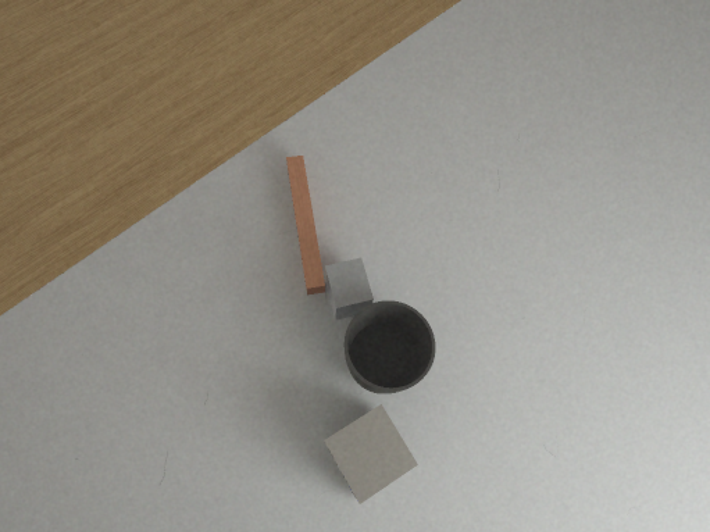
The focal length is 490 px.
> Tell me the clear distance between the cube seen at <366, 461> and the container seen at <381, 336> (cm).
0.8
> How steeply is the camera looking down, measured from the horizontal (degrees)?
69
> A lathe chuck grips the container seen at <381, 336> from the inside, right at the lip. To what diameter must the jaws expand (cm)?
5.5
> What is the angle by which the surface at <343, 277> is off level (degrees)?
0
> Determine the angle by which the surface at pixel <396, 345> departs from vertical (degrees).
90
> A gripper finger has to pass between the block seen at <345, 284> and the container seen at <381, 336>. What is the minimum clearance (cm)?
0.6
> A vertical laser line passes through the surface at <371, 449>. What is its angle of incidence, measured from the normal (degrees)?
0
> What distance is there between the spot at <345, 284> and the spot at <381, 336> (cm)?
5.0
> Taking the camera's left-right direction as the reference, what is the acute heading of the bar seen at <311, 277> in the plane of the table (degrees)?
80
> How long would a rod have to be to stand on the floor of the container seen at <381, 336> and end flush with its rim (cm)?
4.0
